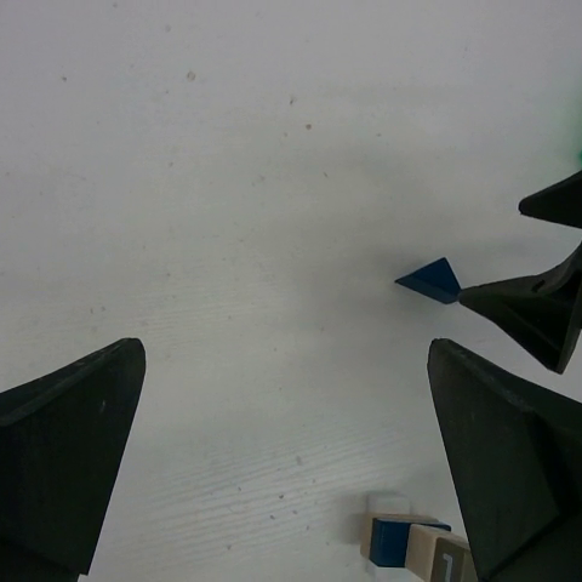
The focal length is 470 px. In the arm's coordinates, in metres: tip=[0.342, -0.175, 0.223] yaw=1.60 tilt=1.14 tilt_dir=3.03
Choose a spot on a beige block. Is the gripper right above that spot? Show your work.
Beige block: at (438, 552)
Spot straight below the gripper: (203, 406)
Gap right in the image ~ 0.154 m
Gap up in the image ~ -0.097 m
Image right, in the arm's axes = (cos(yaw), sin(yaw)) = (cos(1.60), sin(1.60)) = (-0.029, 1.000)
Image up, in the arm's axes = (-sin(yaw), cos(yaw)) = (-1.000, -0.029)
Move = gap right * image right + gap up * image up = 0.154 * (-0.029, 1.000) + (-0.097) * (-1.000, -0.029) = (0.093, 0.157) m
Goal = tip + move = (0.342, -0.175) + (0.093, 0.157) = (0.435, -0.018) m
Length of the move = sqrt(0.093**2 + 0.157**2) = 0.182 m
Lined up (within 0.02 m)? 0.182 >= 0.02, so no
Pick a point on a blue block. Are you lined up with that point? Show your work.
Blue block: at (435, 281)
Spot straight below the gripper: (203, 406)
Gap right in the image ~ 0.190 m
Gap up in the image ~ 0.107 m
Image right, in the arm's axes = (cos(yaw), sin(yaw)) = (cos(1.60), sin(1.60)) = (-0.029, 1.000)
Image up, in the arm's axes = (-sin(yaw), cos(yaw)) = (-1.000, -0.029)
Move = gap right * image right + gap up * image up = 0.190 * (-0.029, 1.000) + 0.107 * (-1.000, -0.029) = (-0.113, 0.187) m
Goal = tip + move = (0.342, -0.175) + (-0.113, 0.187) = (0.229, 0.012) m
Length of the move = sqrt((-0.113)**2 + 0.187**2) = 0.218 m
Lined up (within 0.02 m)? 0.218 >= 0.02, so no
